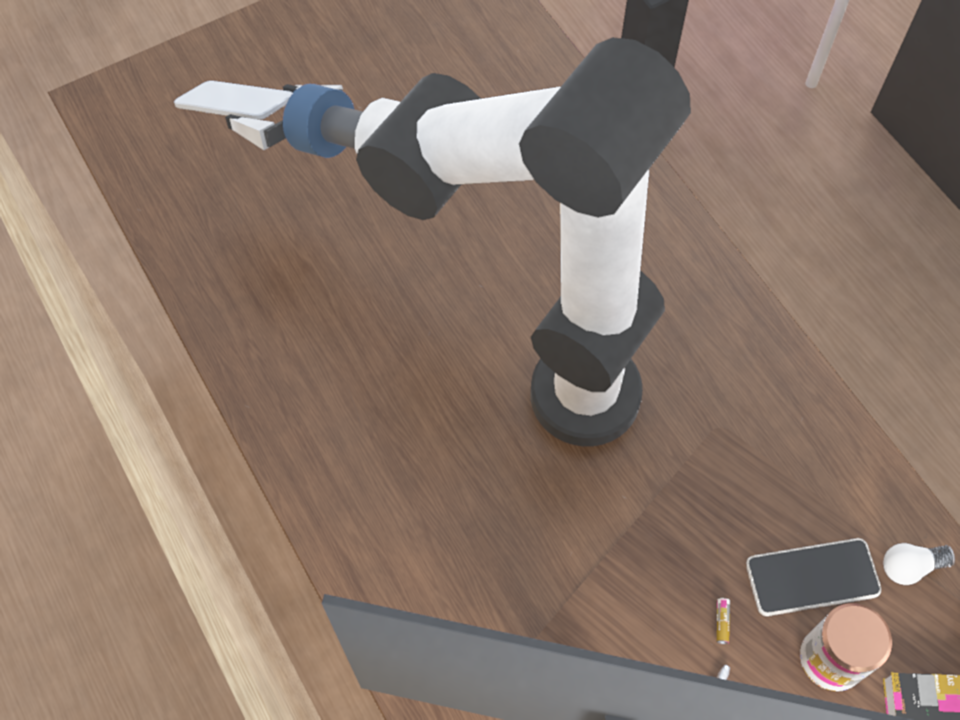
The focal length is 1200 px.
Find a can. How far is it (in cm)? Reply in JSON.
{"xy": [845, 647], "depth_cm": 128.2}
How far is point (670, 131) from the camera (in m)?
1.049
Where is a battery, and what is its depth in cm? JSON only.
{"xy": [723, 621], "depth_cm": 139.2}
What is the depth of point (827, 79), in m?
2.903
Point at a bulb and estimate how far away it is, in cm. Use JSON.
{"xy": [915, 561], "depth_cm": 138.9}
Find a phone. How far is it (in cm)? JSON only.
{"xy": [233, 100], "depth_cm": 146.0}
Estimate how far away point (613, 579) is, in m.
1.429
